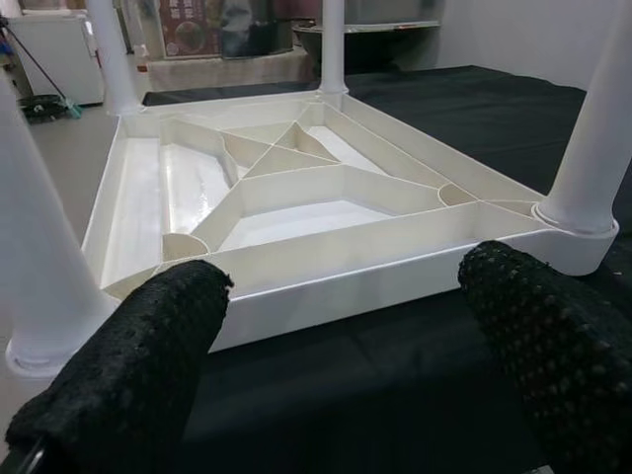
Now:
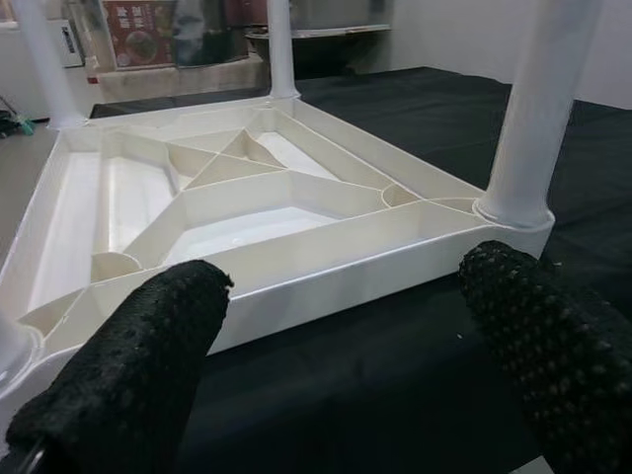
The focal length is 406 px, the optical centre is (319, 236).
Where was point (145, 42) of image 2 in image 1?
[194, 33]
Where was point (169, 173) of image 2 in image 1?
[223, 161]
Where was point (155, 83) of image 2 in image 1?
[201, 73]
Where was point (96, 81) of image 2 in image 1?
[145, 69]
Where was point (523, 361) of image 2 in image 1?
on the gripper
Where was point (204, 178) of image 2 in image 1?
[260, 168]
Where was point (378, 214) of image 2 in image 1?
[436, 212]
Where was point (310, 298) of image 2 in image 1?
[371, 290]
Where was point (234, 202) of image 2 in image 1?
[289, 193]
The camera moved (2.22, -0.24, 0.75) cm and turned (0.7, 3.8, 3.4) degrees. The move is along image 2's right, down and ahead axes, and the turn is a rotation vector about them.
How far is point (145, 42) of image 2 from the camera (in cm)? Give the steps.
In image 1: (194, 33)
Lens distortion: small
Without the rotation = (194, 33) rotated by (-0.7, -3.8, -3.4) degrees = (153, 43)
Shift in x = 153 - 145 = 8 px, too small to triangulate
Depth ≈ 126.8 cm
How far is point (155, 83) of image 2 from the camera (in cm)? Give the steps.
In image 1: (201, 73)
Lens distortion: small
Without the rotation = (201, 73) rotated by (-0.7, -3.8, -3.4) degrees = (162, 83)
Shift in x = 162 - 155 = 7 px, too small to triangulate
Depth ≈ 131.0 cm
